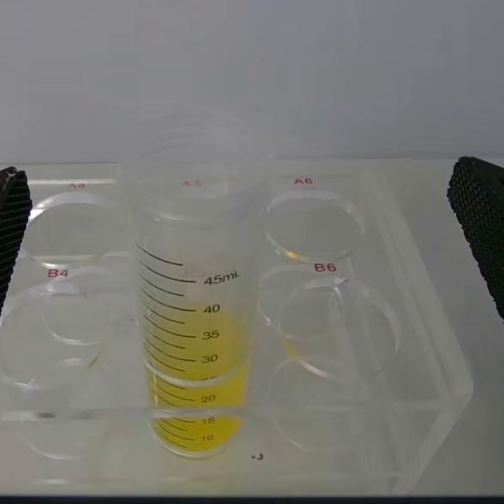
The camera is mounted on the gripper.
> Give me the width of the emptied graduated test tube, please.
Roughly 1.0 in.
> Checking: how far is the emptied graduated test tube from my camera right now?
Roughly 11.9 in.
